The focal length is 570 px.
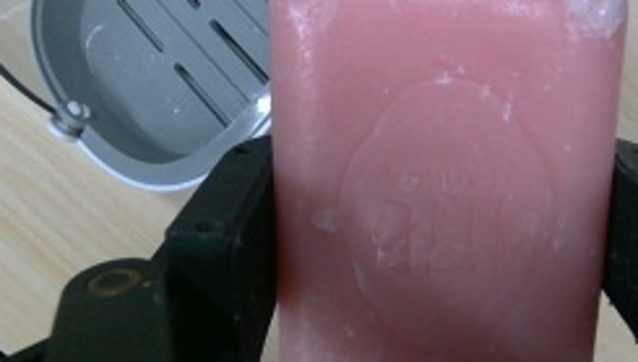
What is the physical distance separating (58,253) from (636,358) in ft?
0.716

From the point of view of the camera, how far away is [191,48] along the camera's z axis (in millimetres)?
162

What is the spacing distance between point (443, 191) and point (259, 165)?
0.030m

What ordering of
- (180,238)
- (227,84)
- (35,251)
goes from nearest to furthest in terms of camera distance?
(180,238) < (227,84) < (35,251)

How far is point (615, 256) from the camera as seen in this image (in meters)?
0.084

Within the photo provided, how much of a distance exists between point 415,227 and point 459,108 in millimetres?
19

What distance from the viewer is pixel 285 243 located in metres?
0.089

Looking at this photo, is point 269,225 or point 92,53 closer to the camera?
point 269,225

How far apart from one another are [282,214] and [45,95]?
10.2 centimetres

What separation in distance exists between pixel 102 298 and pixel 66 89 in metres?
0.111

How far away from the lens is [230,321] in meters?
0.075

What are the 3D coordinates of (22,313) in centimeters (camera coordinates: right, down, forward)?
(-11.6, 5.2, 24.2)

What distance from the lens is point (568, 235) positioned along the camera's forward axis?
3.16 inches

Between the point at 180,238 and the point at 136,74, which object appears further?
the point at 136,74

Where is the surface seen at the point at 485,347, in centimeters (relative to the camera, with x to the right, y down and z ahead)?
(2.6, 2.6, 8.6)

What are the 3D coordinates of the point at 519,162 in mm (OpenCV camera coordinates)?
(29, -3, 78)

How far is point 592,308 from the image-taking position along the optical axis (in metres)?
0.084

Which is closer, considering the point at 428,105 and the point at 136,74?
the point at 428,105

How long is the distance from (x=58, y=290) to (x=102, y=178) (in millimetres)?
51

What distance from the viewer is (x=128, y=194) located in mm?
218

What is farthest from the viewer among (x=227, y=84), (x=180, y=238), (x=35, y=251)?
(x=35, y=251)

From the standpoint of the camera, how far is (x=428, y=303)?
0.281 feet

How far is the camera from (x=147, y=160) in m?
0.158
